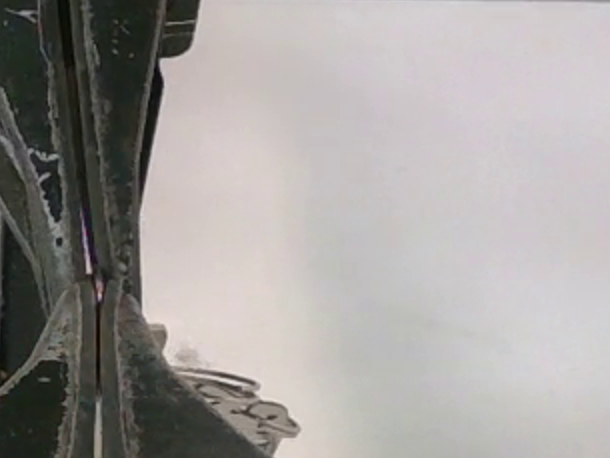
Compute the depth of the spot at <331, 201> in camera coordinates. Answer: The camera is 60.4 centimeters from the spot at <331, 201>.
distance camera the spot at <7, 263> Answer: It's 52.8 centimeters away.
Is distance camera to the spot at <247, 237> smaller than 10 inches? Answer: no
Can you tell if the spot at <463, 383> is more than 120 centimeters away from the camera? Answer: no
